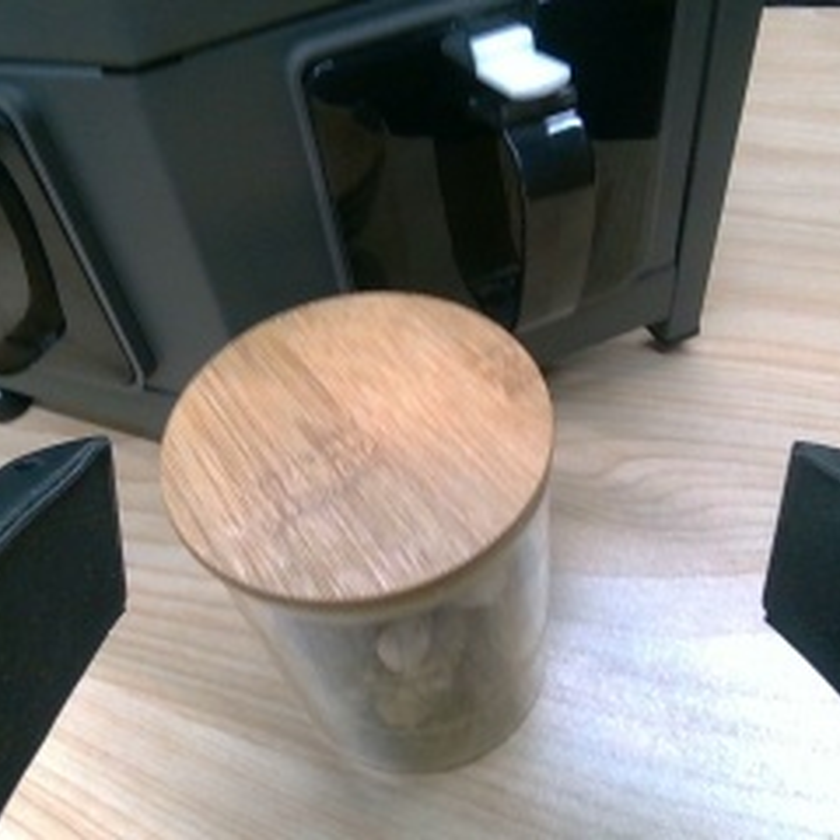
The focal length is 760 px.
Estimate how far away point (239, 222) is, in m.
0.16
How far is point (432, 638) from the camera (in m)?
0.12
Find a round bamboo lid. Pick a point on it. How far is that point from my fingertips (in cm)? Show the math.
Where the fingertips would meet: at (436, 478), depth ≈ 11.2 cm
Round bamboo lid: at (358, 439), depth ≈ 12.7 cm
Ahead = object depth − fingertip depth = 12.7 − 11.2 = 1.5 cm
Right of the fingertips ≈ -1.2 cm
Down from the fingertips ≈ -0.5 cm
Total distance = √(ahead² + right² + down²) = √(1.5² + (-1.2)² + (-0.5)²) = 2.0 cm
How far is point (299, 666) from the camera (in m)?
0.14
